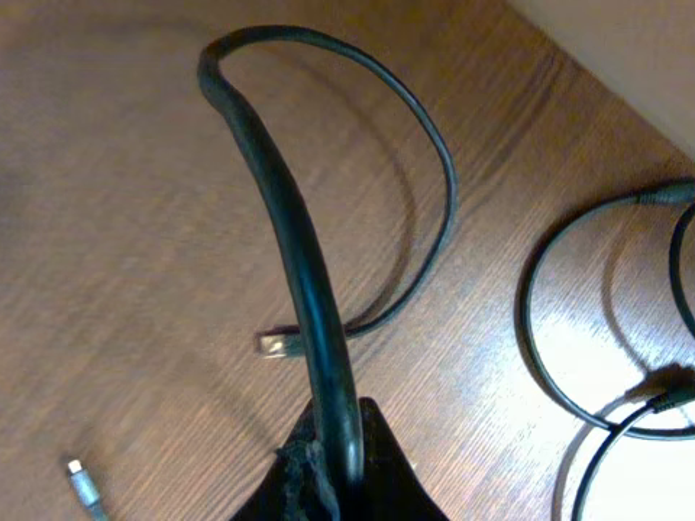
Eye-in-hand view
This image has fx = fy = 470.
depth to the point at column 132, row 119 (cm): 26.6
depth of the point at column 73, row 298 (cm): 26.2
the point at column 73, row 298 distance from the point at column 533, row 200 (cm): 27.9
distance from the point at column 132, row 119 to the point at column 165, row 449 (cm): 19.0
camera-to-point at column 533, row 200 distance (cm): 29.4
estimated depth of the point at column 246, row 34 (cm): 27.1
